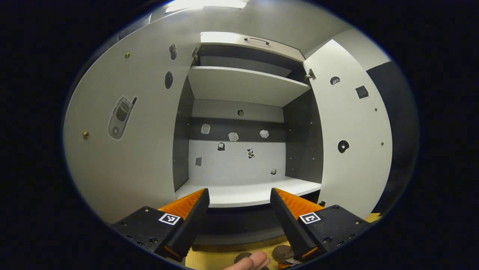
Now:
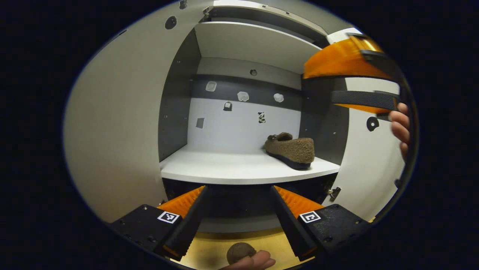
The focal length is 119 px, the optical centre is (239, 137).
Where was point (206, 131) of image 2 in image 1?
[204, 168]
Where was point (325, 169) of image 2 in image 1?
[309, 188]
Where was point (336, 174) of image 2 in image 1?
[318, 191]
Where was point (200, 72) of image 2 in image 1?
[195, 115]
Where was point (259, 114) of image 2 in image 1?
[248, 150]
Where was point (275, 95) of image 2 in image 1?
[261, 132]
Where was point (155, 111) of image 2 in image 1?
[170, 160]
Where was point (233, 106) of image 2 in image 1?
[225, 146]
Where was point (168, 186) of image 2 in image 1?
hidden
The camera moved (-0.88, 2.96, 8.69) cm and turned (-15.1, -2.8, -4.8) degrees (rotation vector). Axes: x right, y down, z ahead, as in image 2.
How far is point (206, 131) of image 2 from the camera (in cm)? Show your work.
Match in image 1: (204, 168)
Lens distortion: too large to triangulate
Depth by eye ≈ 44.9 cm
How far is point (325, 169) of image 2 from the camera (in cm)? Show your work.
Match in image 1: (309, 188)
Lens distortion: too large to triangulate
Depth by eye ≈ 24.0 cm
